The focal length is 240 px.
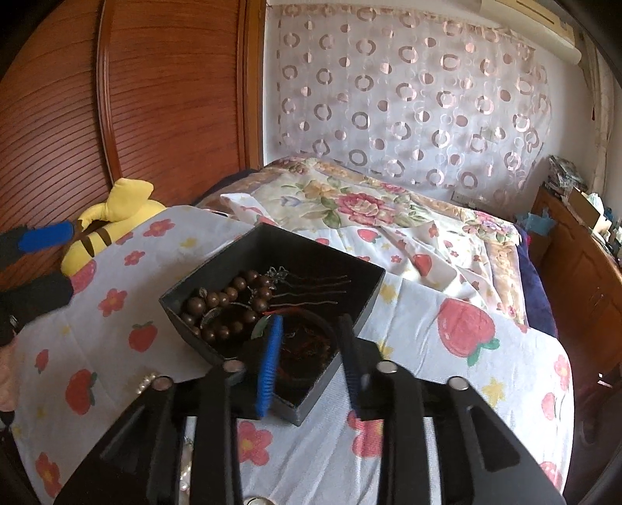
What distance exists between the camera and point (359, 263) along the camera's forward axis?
0.625ft

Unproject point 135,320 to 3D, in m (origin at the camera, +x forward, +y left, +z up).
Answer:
(0.196, 0.181, -0.061)

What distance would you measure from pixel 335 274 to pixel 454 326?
0.14 m

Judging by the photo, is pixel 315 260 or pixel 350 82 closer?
pixel 315 260

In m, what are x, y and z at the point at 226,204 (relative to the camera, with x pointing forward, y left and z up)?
(0.766, 0.284, 0.197)

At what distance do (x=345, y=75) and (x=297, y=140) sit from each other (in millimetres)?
737

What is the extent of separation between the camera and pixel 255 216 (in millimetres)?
681

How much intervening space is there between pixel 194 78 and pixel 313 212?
2.528 ft

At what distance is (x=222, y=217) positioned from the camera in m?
0.34

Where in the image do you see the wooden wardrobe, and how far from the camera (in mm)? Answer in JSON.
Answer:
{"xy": [156, 97], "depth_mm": 574}

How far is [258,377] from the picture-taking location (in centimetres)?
7.5

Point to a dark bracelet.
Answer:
(307, 350)

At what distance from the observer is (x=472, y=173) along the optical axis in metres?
1.44

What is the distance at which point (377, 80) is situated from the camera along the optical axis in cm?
135.7

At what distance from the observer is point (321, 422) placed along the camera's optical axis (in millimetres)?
144

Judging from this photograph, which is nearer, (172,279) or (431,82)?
(172,279)

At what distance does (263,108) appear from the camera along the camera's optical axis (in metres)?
1.84

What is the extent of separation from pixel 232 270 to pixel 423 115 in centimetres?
183.8
